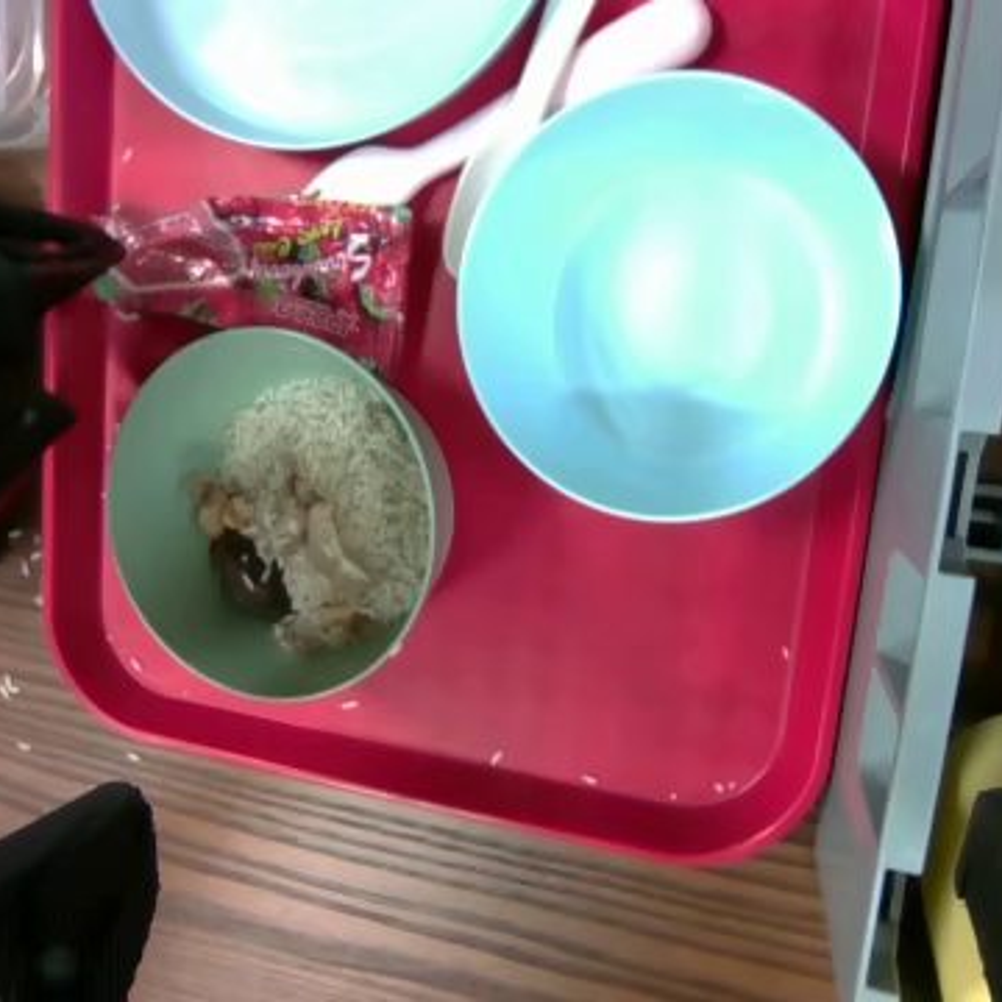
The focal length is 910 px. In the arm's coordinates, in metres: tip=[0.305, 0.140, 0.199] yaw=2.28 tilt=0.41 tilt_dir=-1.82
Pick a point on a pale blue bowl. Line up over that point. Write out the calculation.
Pale blue bowl: at (680, 268)
Going straight down, the gripper lands at: (714, 547)
Gap right in the picture ≈ -0.012 m
Gap up in the picture ≈ 0.088 m
Picture right, in the arm's axes = (cos(yaw), sin(yaw)) = (cos(2.28), sin(2.28)) = (-0.651, 0.759)
Picture up, in the arm's axes = (-sin(yaw), cos(yaw)) = (-0.759, -0.651)
Move = gap right × picture right + gap up × picture up = -0.012 × (-0.651, 0.759) + 0.088 × (-0.759, -0.651) = (-0.059, -0.066) m
Target = tip + move = (0.305, 0.140) + (-0.059, -0.066) = (0.246, 0.074) m
Distance to move = √((-0.059)² + (-0.066)²) = 0.089 m
Lined up before moving (within 0.02 m)? 0.089 ≥ 0.02, so no
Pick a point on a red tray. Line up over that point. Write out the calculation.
Red tray: at (599, 708)
Going straight down, the gripper lands at: (714, 547)
Gap right in the picture ≈ -0.038 m
Gap up in the picture ≈ -0.058 m
Picture right, in the arm's axes = (cos(yaw), sin(yaw)) = (cos(2.28), sin(2.28)) = (-0.651, 0.759)
Picture up, in the arm's axes = (-sin(yaw), cos(yaw)) = (-0.759, -0.651)
Move = gap right × picture right + gap up × picture up = -0.038 × (-0.651, 0.759) + (-0.058) × (-0.759, -0.651) = (0.069, 0.009) m
Target = tip + move = (0.305, 0.140) + (0.069, 0.009) = (0.374, 0.149) m
Distance to move = √(0.069² + 0.009²) = 0.070 m
Lined up before moving (within 0.02 m)? 0.070 ≥ 0.02, so no
